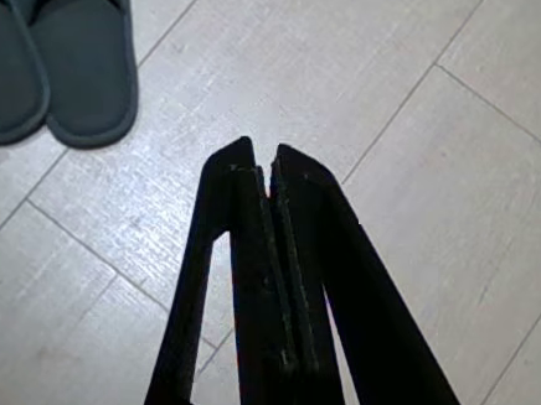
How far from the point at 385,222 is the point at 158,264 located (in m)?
0.194

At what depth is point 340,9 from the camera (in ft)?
2.337

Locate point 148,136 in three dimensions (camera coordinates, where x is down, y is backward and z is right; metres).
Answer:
(-0.056, -0.668, -0.104)

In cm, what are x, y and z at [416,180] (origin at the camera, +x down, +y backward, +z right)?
(-2.0, -69.6, 12.3)

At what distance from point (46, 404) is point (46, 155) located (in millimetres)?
202

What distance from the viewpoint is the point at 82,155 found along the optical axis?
657mm

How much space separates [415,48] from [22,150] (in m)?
0.351

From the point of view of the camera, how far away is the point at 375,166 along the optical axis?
2.273 ft

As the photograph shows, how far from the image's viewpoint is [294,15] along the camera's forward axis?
70.5cm

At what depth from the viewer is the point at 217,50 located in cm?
68.9

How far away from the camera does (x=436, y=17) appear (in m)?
0.724

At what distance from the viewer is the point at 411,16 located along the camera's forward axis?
0.722 m

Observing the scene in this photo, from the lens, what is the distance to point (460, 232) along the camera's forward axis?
2.277 ft

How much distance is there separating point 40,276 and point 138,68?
19.4cm

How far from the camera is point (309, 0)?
2.327 feet

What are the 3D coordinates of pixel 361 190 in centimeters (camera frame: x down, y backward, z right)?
(-1.1, -68.4, 7.5)
